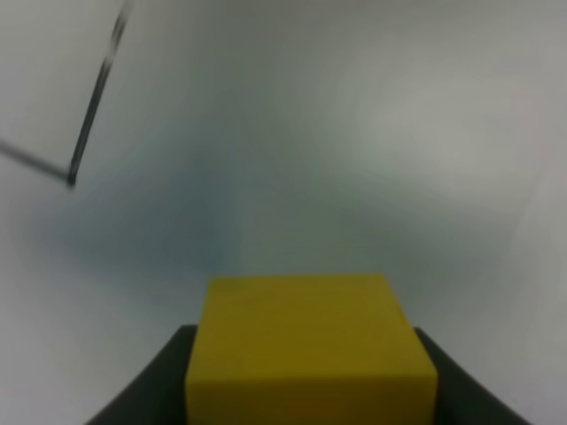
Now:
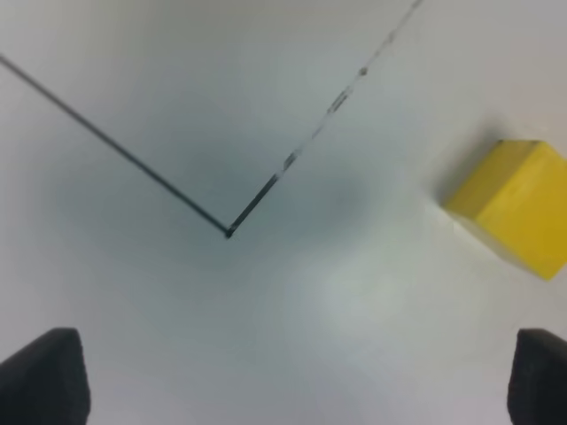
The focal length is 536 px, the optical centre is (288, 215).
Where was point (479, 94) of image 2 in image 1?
out of view
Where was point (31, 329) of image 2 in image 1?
out of view
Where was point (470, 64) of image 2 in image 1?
out of view
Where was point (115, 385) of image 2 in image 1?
out of view
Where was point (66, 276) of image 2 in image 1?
out of view
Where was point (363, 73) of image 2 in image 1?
out of view
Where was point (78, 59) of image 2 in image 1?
out of view
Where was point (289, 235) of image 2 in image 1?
[162, 207]
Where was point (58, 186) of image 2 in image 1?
out of view
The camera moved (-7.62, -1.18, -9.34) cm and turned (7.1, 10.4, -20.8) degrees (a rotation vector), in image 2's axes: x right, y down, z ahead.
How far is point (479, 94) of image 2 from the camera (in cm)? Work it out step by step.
Same point in image 1: out of view, so can't triangulate
Depth ≈ 26.2 cm
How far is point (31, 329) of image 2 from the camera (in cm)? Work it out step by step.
Same point in image 1: out of view, so can't triangulate
Depth ≈ 27.0 cm
